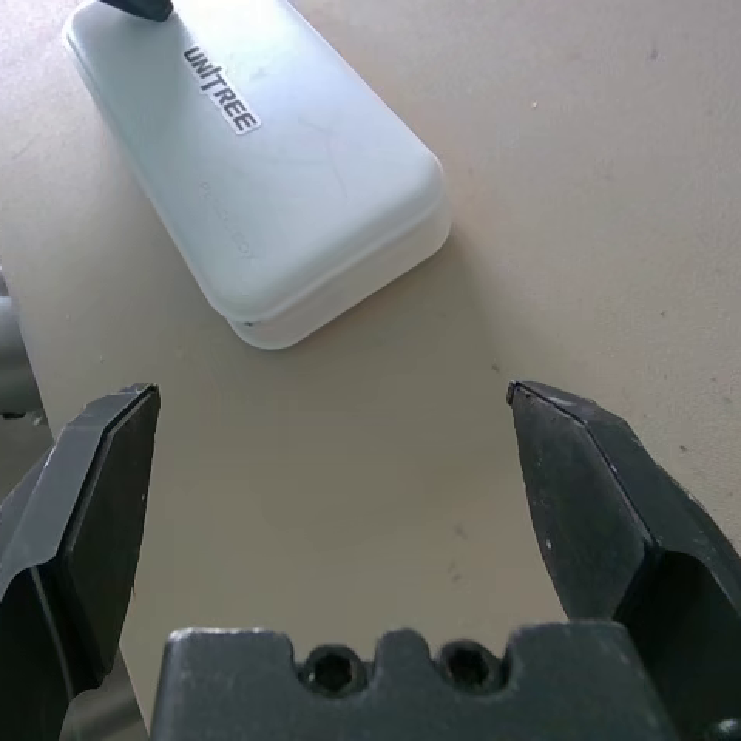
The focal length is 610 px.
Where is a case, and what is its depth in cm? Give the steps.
Position in the image: (295, 196)
Edges: (151, 198), (351, 69)
Size in the image = sqrt((351 - 151)**2 + (198 - 69)**2) = 238 px
True size ~ 7.9 cm
Distance from the camera = focal length * true size / size in the image = 610 * 7.9 / 238 = 20.2 cm
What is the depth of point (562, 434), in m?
0.10
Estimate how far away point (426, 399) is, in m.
0.18
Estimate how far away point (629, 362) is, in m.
0.16
